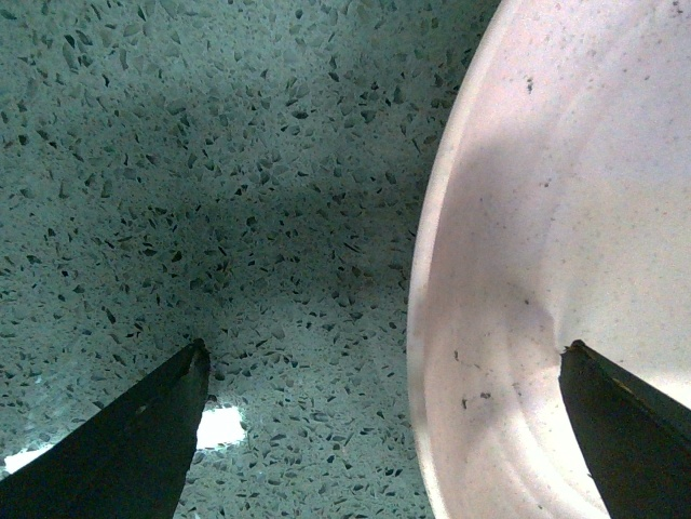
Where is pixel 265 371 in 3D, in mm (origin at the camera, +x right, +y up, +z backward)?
(-19, -25, -104)

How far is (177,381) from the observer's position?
0.273 ft

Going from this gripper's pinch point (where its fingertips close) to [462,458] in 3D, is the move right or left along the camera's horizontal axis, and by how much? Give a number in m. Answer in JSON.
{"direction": "right", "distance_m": 0.018}

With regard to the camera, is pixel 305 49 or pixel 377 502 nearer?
pixel 305 49

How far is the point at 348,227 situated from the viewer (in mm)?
99

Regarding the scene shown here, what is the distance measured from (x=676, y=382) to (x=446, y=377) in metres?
0.064

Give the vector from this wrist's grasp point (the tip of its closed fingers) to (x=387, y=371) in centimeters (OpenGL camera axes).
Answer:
(0.1, -0.4, -0.4)

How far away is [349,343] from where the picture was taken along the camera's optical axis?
10.4cm

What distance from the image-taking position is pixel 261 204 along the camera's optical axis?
0.316ft

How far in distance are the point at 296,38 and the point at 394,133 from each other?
0.029 m

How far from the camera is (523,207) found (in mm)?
98

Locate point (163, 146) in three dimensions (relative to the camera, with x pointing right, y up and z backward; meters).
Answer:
(-0.039, 0.026, -0.092)

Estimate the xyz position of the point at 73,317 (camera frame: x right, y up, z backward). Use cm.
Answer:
(-6.2, -1.2, -9.8)

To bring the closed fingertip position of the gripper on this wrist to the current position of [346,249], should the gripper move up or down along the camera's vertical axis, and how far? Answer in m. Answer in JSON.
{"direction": "up", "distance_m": 0.025}

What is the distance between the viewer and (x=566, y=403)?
0.099m

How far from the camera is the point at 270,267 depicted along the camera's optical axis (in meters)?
0.099

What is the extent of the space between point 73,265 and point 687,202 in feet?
0.468

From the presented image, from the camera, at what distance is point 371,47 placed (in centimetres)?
9.2

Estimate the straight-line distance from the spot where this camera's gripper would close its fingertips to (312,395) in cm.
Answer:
2.0

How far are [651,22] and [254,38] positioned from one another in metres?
0.085

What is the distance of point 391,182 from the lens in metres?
0.097

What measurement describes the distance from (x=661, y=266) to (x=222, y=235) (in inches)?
4.12

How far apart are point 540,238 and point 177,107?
0.086m

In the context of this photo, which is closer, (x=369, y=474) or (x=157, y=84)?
(x=157, y=84)
